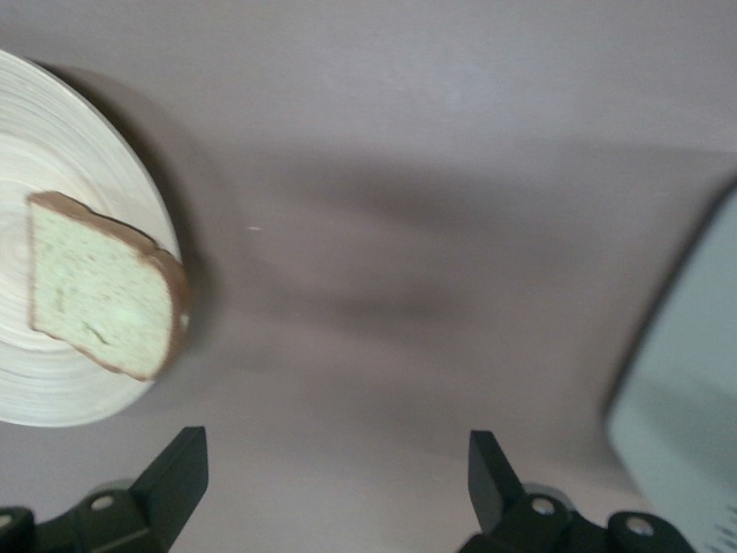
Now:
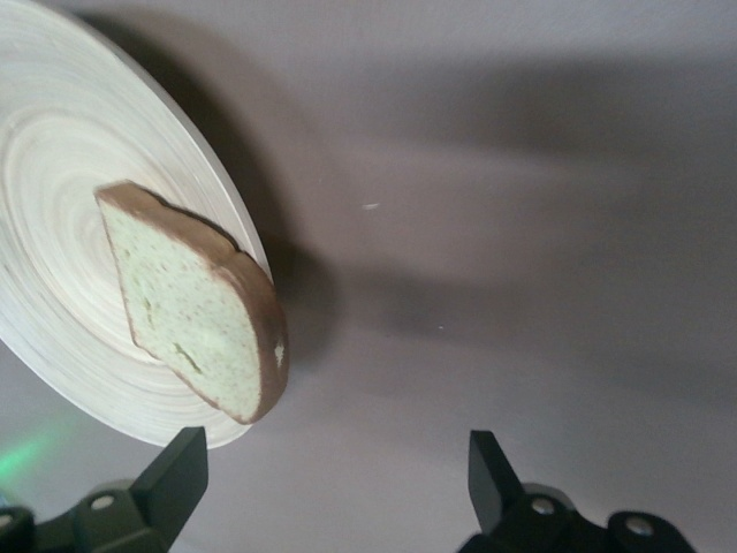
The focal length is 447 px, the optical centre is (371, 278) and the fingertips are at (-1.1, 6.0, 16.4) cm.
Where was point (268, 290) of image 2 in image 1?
[183, 276]
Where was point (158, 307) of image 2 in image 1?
[74, 291]
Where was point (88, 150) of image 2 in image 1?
[22, 164]
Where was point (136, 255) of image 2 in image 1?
[61, 248]
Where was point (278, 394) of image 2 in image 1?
[176, 356]
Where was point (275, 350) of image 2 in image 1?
[183, 319]
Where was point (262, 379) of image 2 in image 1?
[170, 339]
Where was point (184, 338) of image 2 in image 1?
[98, 315]
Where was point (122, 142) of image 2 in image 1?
[61, 163]
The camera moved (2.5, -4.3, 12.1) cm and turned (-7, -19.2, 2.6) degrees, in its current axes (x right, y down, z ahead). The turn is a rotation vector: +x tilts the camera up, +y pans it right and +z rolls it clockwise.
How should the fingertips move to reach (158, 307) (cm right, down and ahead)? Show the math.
Same point in image 1: (74, 291)
Lens distortion: small
With the camera's turn undone = (74, 291) rotated by (7, 19.2, -2.6) degrees = (255, 246)
Disparity in x = 255 - 158 = 97 px
Pixels from centre = 255 - 371 = -116 px
Depth = (focal length × move right - pixels from centre × move ahead) / disparity = (447 × 2.5 - (-116) × 12.1) / 97 = (1117.5 - (-1403.6)) / 97 = 2521.1 / 97 = 26.0 cm
Right of the camera = (x - centre x) × depth / focal length = (158 - 371) × 26.0 / 447 = -12.4 cm
Down from the camera = (y - centre y) × depth / focal length = (307 - 278) × 26.0 / 447 = 1.7 cm
Offset = (right, down, depth) - fingertips = (-12.4, 1.7, 26.0) - (-1.1, 6.0, 16.4) = (-11.3, -4.3, 9.6) cm
Between the fingers? no
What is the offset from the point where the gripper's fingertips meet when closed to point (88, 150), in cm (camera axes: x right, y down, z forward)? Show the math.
Same point in image 1: (22, 164)
Lens distortion: small
With the camera's turn undone = (22, 164) rotated by (7, 19.2, -2.6) degrees = (207, 140)
Disparity in x = 207 - 88 = 119 px
Pixels from centre = 207 - 371 = -164 px
Depth = (focal length × move right - pixels from centre × move ahead) / disparity = (447 × 2.5 - (-164) × 12.1) / 119 = (1117.5 - (-1984.4)) / 119 = 3101.9 / 119 = 26.1 cm
Right of the camera ≈ -16.8 cm
Down from the camera ≈ -7.6 cm
Offset = (right, down, depth) - fingertips = (-16.8, -7.6, 26.1) - (-1.1, 6.0, 16.4) = (-15.7, -13.6, 9.7) cm
Between the fingers? no
